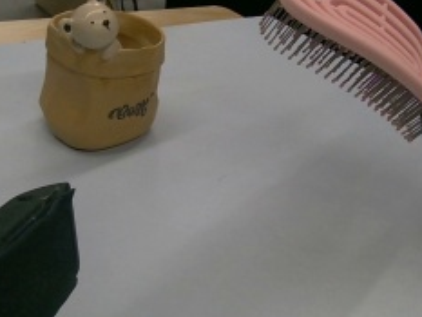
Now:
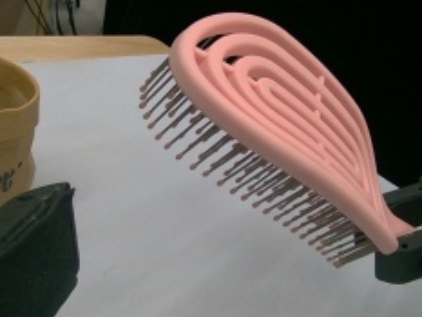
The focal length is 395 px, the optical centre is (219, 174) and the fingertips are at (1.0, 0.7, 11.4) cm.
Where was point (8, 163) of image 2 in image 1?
[145, 92]
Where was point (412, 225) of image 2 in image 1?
out of view
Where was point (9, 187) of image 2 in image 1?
[145, 113]
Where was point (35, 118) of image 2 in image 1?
[162, 57]
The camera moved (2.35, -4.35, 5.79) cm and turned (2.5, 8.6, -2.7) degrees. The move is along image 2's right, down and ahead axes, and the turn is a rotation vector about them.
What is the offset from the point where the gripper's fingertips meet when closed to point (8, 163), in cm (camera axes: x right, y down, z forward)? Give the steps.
Same point in image 1: (145, 92)
Lens distortion: small
Corrected for the turn = (145, 92) rotated by (-2.5, -8.6, 2.7) degrees = (86, 102)
Parallax in x = 86 - 8 = 78 px
Pixels from centre = 86 - 219 = -133 px
Depth = (focal length * move right - pixels from centre * move ahead) / parallax = (395 * 2.35 - (-133) * 5.79) / 78 = (928.25 - (-770.07)) / 78 = 1698.32 / 78 = 21.8 cm
Right of the camera: about -11.8 cm
Down from the camera: about -0.6 cm
From the fingertips = (right, down, depth) - fingertips = (-11.8, -0.6, 21.8) - (1.0, 0.7, 11.4) = (-12.8, -1.3, 10.4) cm
Would the fingertips close on that exact spot? no
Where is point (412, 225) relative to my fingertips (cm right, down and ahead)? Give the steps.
Same point in image 1: out of view, so can't triangulate
Depth by eye: about 20.5 cm
Right of the camera = (x - centre x) * depth / focal length = (412 - 219) * 20.5 / 395 = 10.0 cm
Down from the camera = (y - centre y) * depth / focal length = (225 - 174) * 20.5 / 395 = 2.6 cm
From the fingertips = (right, down, depth) - fingertips = (10.0, 2.6, 20.5) - (1.0, 0.7, 11.4) = (9.0, 1.9, 9.1) cm
Would the fingertips close on that exact spot? no
